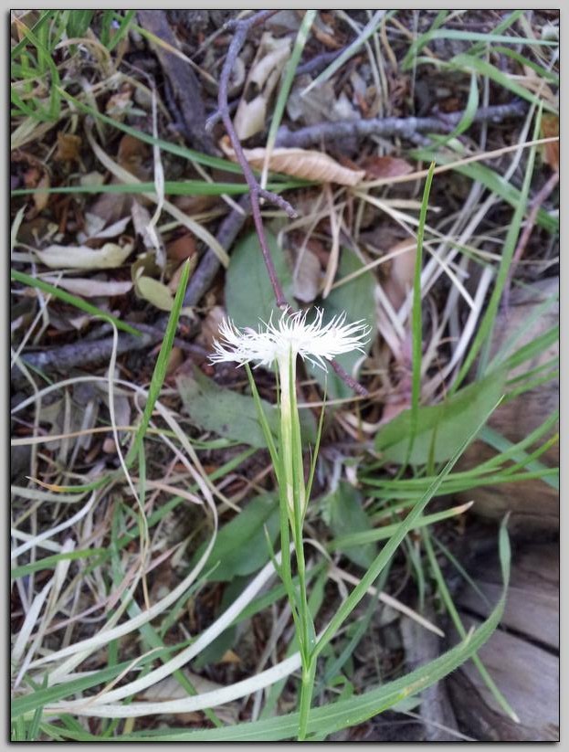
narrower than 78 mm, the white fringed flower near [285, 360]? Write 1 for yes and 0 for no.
1
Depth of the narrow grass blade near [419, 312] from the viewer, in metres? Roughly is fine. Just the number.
0.25
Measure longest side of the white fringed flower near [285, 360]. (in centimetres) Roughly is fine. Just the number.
4
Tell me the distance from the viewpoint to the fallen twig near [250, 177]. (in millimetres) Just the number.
253
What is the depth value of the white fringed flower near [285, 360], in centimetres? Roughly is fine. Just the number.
21
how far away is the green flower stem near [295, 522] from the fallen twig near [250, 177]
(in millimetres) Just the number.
96
